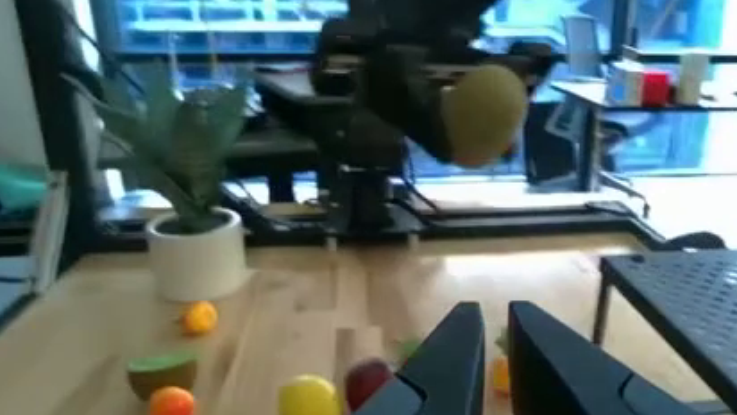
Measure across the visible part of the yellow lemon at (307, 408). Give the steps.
True size: about 4.3 cm
Opposite edges: (279, 408), (340, 408)
Size in the image = 340 - 279 = 61 px
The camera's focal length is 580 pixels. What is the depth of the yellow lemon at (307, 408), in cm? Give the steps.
Distance = focal length * true size / size in the image = 580 * 4.3 / 61 = 40.9 cm
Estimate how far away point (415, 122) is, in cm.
37.6
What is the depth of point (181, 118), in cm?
54.2
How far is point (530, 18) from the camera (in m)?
3.420
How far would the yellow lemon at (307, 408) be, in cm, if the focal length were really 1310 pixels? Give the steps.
Distance = focal length * true size / size in the image = 1310 * 4.3 / 61 = 92.3 cm
